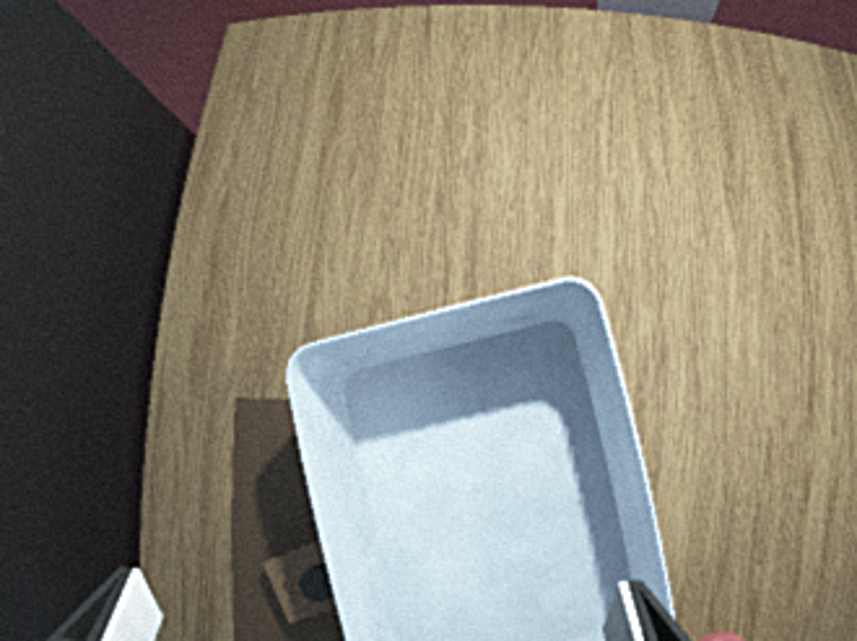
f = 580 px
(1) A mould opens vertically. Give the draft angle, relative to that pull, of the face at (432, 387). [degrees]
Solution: About 90 degrees
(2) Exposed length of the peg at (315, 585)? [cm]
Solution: About 2.4 centimetres
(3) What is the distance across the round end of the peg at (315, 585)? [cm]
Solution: About 3.7 centimetres
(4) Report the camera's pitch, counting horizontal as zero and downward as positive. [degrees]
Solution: About 76 degrees
